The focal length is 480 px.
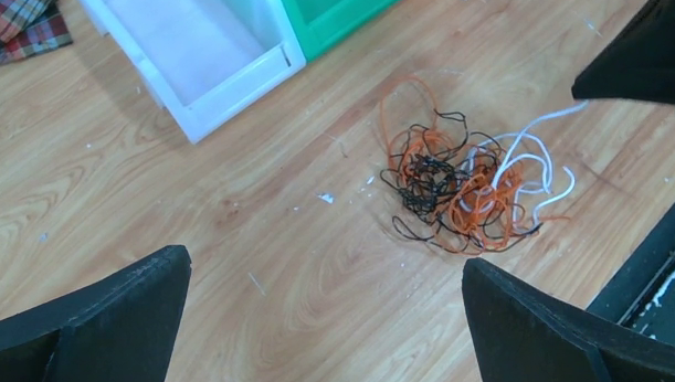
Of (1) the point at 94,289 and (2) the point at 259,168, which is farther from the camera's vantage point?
(2) the point at 259,168

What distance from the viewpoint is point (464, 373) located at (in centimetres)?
39.0

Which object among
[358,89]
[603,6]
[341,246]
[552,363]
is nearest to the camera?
[552,363]

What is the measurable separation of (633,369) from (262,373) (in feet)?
1.120

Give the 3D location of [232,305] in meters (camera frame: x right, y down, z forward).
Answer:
(-0.085, 0.092, 0.381)

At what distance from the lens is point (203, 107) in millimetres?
376

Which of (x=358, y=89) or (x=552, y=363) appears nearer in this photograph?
(x=552, y=363)

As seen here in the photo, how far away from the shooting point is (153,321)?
0.389ft

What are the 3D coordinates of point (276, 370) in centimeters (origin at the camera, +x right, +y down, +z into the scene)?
(-4.8, 14.2, 37.2)

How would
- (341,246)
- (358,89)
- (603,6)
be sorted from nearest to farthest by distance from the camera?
(341,246)
(358,89)
(603,6)

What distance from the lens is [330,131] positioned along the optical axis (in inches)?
16.94

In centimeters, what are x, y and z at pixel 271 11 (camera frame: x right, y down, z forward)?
(-5.3, -14.2, 37.8)

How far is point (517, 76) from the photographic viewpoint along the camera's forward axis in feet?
1.542

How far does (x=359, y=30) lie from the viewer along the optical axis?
1.513 ft

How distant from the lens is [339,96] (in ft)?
1.445

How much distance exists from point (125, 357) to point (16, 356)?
39mm

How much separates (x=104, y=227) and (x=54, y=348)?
1.115 ft

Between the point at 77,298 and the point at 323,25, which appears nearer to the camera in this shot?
the point at 77,298

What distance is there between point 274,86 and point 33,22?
8.84 inches

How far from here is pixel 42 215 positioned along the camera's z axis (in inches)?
14.95

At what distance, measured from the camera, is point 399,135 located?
1.437 ft

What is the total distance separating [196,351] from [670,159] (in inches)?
18.59

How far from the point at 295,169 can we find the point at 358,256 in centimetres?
9.3
